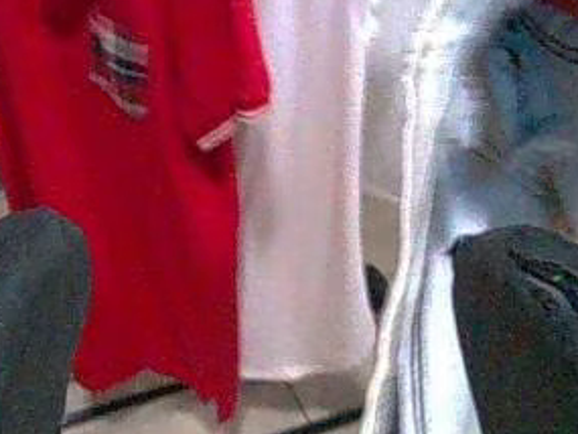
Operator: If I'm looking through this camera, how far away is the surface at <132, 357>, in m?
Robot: About 0.983 meters
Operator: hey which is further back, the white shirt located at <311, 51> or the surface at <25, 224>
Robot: The white shirt located at <311, 51>
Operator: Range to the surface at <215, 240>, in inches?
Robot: About 33.0 inches
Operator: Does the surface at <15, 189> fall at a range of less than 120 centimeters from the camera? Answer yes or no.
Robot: Yes
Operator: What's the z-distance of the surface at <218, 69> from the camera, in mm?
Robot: About 701 millimeters
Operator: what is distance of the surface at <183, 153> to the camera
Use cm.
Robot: About 77.6 centimeters
